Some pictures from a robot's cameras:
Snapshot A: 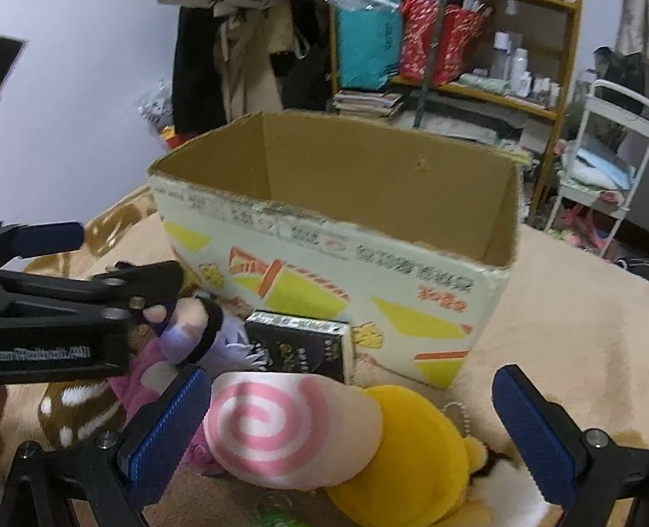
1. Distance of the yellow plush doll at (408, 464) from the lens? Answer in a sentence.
It's 0.138 m away.
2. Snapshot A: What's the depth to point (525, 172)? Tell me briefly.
About 0.828 m.
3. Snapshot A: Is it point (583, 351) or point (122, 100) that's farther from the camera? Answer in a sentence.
It's point (122, 100).
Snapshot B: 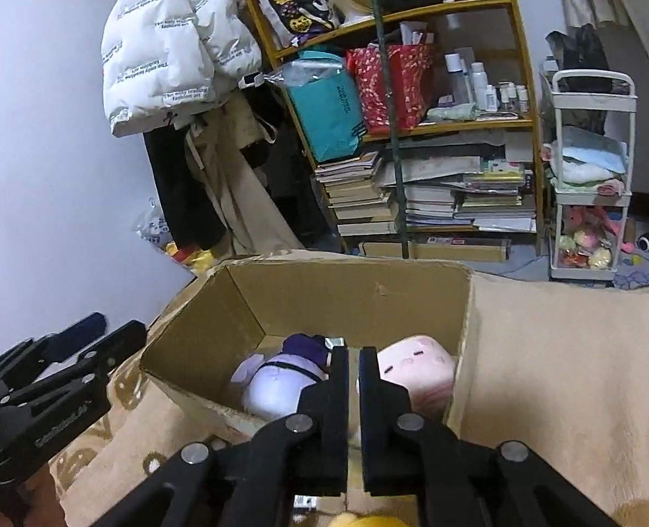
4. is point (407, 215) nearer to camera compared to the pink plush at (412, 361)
No
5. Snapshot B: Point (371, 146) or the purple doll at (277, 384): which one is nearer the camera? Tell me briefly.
Looks like the purple doll at (277, 384).
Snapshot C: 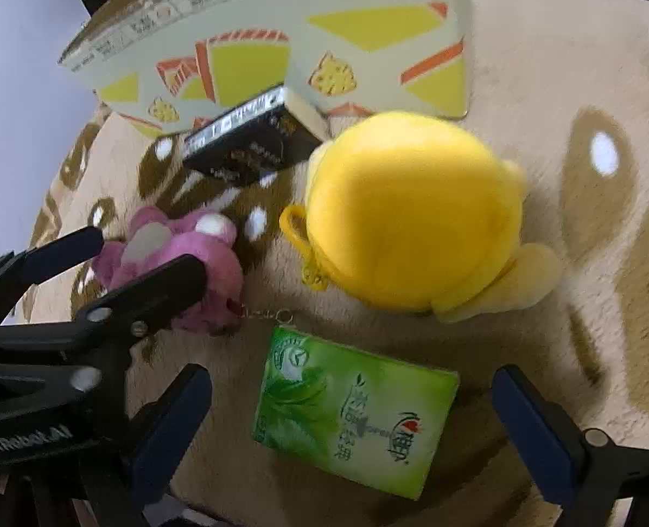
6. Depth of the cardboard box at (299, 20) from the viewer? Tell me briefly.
Around 0.111 m.
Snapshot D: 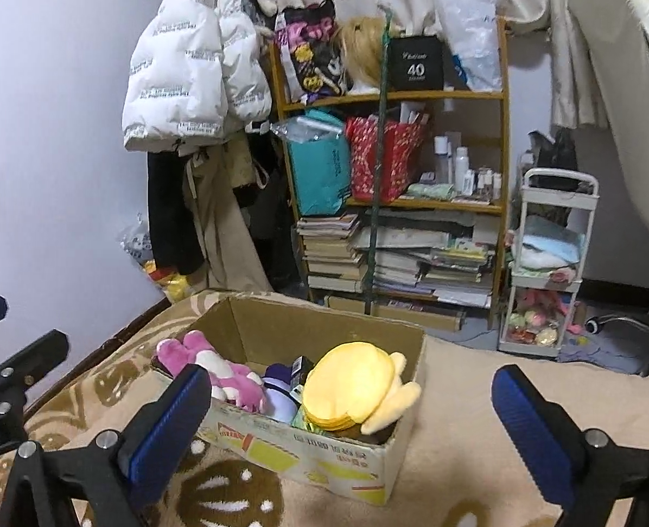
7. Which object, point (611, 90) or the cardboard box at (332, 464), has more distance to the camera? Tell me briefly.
Point (611, 90), I'd say.
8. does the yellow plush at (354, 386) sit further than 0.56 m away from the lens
No
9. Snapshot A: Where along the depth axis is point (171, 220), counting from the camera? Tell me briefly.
0.237 m from the camera.
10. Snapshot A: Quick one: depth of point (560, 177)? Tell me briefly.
Around 0.644 m.
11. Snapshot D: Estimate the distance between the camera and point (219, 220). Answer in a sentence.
That's 1.145 m.
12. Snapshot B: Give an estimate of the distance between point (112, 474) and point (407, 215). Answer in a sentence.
The distance is about 0.985 m.
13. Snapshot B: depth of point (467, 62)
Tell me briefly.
About 0.741 m.
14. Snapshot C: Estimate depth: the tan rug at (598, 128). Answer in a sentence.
That's 0.124 m.
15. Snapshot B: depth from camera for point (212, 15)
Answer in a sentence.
I'd estimate 0.674 m.
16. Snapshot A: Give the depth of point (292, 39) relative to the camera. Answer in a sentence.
It's roughly 0.907 m from the lens.
